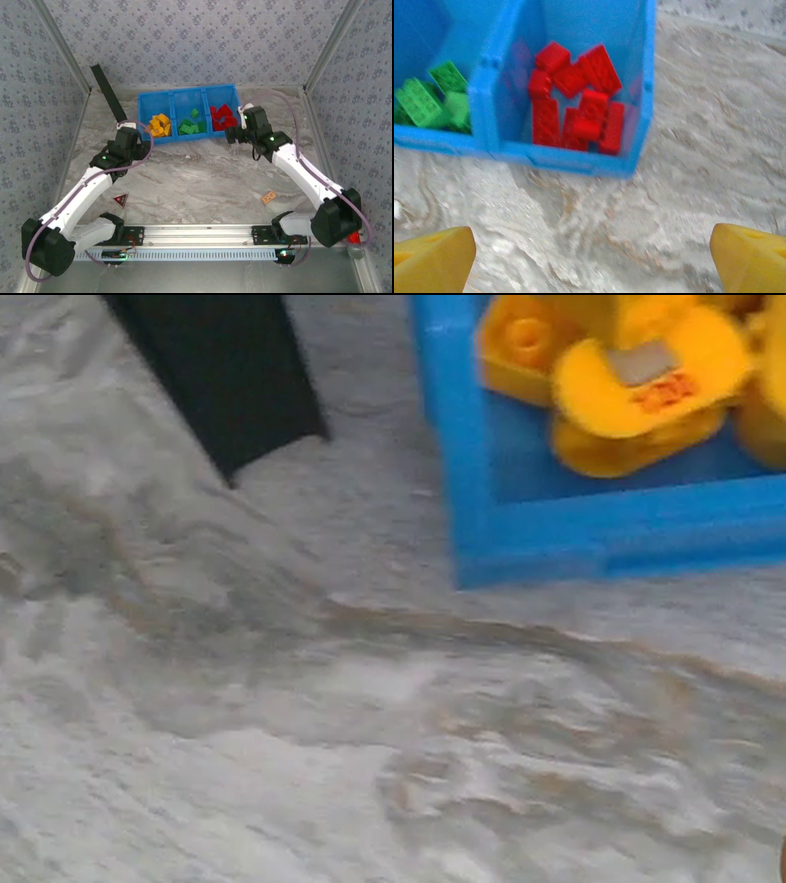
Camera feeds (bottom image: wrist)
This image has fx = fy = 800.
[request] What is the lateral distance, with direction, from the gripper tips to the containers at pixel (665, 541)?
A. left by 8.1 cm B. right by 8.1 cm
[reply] B.
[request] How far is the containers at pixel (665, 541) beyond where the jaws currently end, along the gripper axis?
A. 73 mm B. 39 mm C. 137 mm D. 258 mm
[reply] C.
